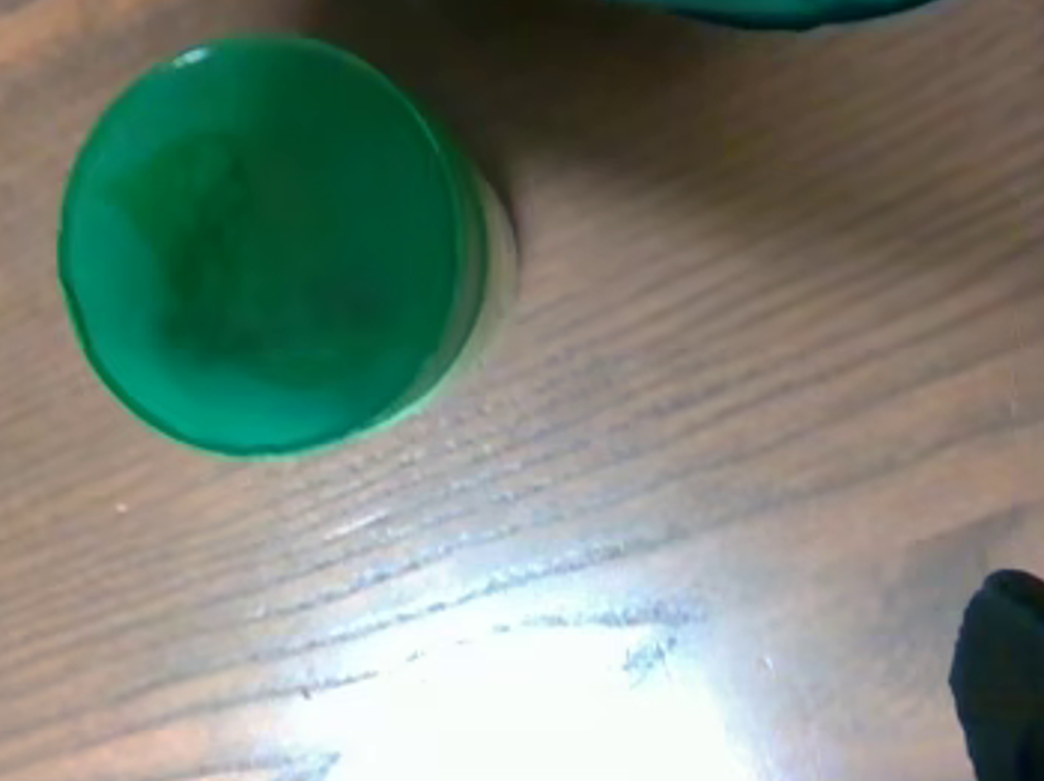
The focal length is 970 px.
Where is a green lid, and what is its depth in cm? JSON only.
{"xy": [275, 210], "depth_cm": 14.6}
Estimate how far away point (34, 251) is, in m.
0.245
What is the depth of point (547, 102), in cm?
22.1
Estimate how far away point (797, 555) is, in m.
0.212
